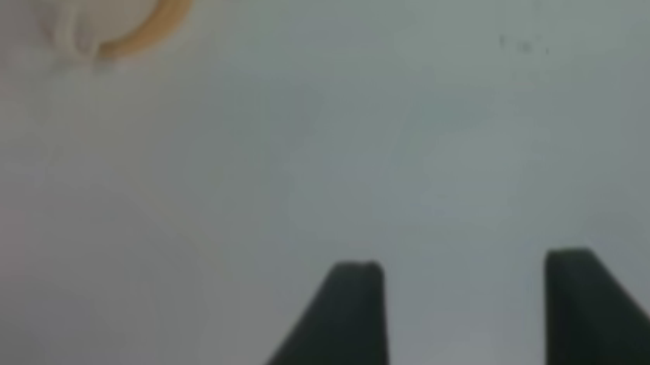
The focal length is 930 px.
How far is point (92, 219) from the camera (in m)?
0.365
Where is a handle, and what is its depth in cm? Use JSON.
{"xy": [69, 22], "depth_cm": 40.3}
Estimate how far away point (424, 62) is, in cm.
39.9
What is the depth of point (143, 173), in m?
0.376
